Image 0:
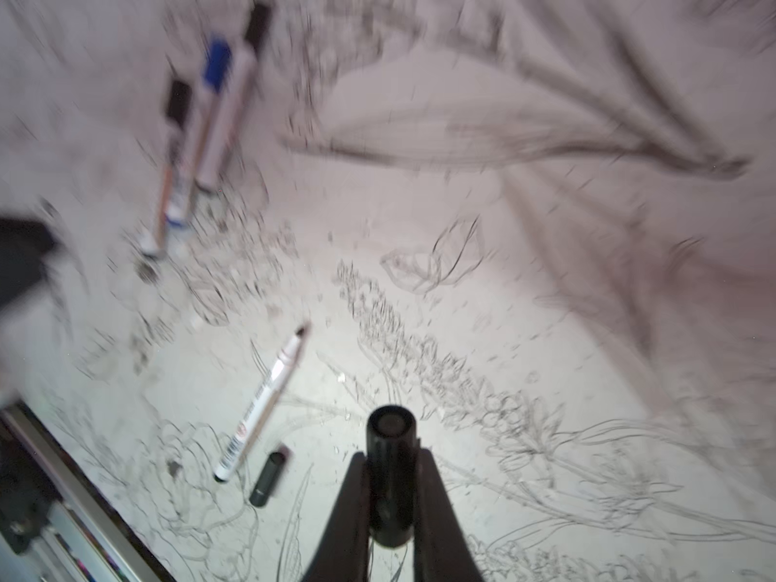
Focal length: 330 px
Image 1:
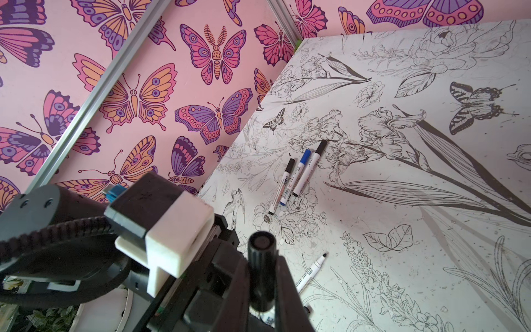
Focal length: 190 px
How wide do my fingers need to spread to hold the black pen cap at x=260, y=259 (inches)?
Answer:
0.4 inches.
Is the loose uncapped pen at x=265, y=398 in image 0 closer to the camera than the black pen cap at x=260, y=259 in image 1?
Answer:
No.
